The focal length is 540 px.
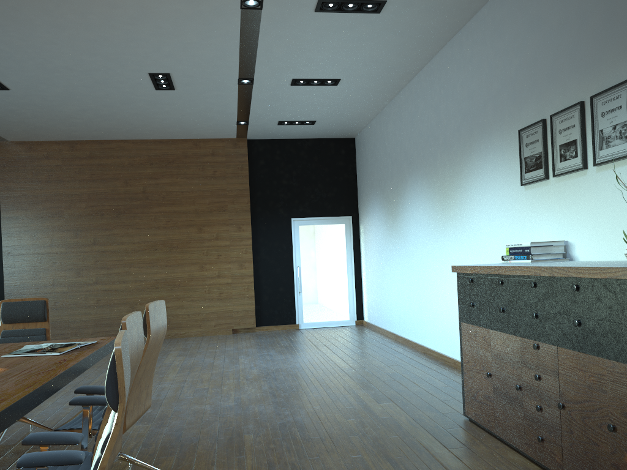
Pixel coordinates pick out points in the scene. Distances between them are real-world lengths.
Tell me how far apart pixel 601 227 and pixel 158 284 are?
26.3 ft

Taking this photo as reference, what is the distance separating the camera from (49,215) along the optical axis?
9.79 meters

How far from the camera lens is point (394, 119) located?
26.9 feet

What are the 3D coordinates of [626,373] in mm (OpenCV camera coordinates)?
(1457, 528, 2523)

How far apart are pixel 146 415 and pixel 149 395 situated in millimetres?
1491

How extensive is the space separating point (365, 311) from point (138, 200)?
4.78 meters

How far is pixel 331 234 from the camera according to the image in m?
10.7

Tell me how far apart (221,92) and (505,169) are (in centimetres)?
421

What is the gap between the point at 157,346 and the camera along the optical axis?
3.42 m

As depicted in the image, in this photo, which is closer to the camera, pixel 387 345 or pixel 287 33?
pixel 287 33

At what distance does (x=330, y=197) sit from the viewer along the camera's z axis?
10.7 metres

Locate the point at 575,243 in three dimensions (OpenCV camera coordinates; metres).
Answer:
(1.95, -0.12, 4.03)

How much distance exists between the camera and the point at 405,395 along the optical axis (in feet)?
16.9

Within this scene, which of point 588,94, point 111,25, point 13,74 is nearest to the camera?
point 588,94

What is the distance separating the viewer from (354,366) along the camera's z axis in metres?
6.65

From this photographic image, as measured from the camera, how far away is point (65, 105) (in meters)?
7.77

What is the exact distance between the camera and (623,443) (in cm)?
257

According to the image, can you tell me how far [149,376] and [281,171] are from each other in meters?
7.48

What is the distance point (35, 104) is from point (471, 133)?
19.7 feet

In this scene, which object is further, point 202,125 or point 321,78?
point 202,125

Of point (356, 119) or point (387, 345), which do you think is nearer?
point (387, 345)

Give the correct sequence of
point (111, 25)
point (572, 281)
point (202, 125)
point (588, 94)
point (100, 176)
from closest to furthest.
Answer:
point (572, 281) < point (588, 94) < point (111, 25) < point (202, 125) < point (100, 176)

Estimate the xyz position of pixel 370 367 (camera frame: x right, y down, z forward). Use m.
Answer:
(0.69, 1.30, 6.56)
